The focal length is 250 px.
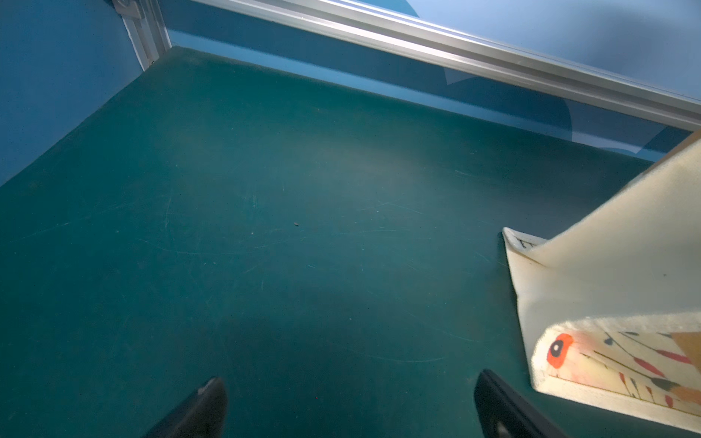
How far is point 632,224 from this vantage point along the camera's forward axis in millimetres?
157

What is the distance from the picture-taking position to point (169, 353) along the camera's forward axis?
13.5 cm

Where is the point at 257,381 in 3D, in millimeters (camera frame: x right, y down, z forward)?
(-51, 84, 134)

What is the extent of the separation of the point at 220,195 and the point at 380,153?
167mm

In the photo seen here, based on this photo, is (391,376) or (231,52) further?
(231,52)

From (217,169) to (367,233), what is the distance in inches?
5.59

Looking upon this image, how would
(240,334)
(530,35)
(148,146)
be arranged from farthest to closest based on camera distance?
(530,35) → (148,146) → (240,334)

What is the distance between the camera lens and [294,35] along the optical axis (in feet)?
1.111

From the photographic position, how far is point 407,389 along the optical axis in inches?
5.77

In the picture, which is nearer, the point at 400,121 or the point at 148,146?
the point at 148,146

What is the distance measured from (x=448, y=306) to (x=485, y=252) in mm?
71

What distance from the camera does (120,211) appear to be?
0.181 m

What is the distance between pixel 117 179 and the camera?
197 millimetres

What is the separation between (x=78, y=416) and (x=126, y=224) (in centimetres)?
10.9

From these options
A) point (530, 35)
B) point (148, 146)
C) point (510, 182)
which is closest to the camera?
point (148, 146)

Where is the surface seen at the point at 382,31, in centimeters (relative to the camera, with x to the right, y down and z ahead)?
(3.8, -20.3, 29.8)

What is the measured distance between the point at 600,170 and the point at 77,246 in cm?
57.3

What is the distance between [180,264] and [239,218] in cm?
4.9

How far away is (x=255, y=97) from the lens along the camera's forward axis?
0.302m

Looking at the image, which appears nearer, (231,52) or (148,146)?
(148,146)

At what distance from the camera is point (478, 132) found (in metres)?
0.356

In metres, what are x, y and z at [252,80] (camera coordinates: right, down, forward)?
(-0.126, -0.165, 0.326)

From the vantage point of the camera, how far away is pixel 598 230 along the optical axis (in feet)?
0.565
